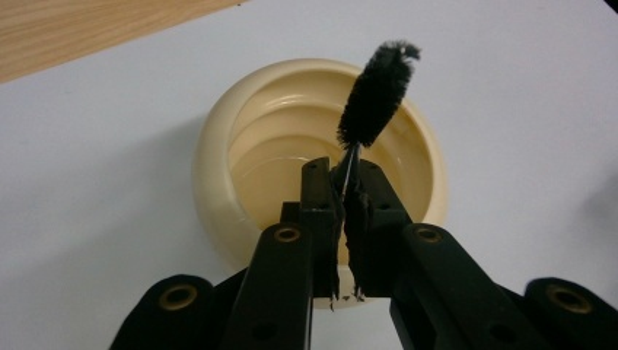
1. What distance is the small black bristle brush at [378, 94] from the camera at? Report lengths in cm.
8.2 cm.
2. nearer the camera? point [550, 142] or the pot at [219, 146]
The pot at [219, 146].
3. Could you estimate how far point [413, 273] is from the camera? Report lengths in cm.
6.6 cm.
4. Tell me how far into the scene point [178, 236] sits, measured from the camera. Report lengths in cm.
18.7 cm.
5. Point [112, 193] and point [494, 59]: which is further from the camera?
Point [494, 59].
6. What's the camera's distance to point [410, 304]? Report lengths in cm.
7.1 cm.
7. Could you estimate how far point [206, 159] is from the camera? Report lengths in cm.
10.8 cm.
